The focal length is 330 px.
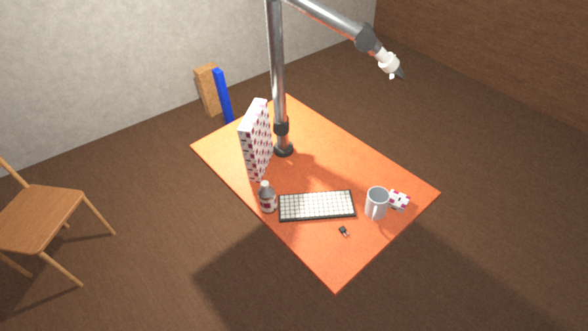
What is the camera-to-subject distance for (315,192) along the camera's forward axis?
4.450 feet

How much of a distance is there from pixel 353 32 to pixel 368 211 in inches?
25.22

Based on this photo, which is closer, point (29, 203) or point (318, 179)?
point (318, 179)

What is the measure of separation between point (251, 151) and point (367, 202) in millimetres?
486

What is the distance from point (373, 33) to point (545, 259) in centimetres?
191.8

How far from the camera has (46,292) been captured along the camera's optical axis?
6.798 ft

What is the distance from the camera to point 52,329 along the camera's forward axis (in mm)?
1917

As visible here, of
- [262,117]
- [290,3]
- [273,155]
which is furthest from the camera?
[273,155]

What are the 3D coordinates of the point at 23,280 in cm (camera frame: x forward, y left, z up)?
(213.8, 175.7, -74.3)

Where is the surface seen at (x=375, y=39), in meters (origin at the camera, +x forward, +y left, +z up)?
(1.086, -0.267, 0.416)

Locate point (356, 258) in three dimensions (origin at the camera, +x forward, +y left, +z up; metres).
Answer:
(1.165, -0.219, -0.328)

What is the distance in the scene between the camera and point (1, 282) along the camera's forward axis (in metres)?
2.134

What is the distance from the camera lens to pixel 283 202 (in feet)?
4.355

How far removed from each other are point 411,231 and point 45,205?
2.303 m

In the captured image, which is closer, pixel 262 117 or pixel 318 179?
pixel 262 117

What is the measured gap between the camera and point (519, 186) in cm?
244.2

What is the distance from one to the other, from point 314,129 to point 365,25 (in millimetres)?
634

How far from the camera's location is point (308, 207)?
4.294 ft

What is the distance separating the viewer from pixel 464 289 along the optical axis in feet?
6.398

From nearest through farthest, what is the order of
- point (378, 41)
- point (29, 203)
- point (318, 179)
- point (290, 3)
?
point (290, 3), point (378, 41), point (318, 179), point (29, 203)

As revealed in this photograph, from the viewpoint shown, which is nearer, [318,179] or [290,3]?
[290,3]

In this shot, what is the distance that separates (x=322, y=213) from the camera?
1.280 meters

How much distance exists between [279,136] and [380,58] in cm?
52.0
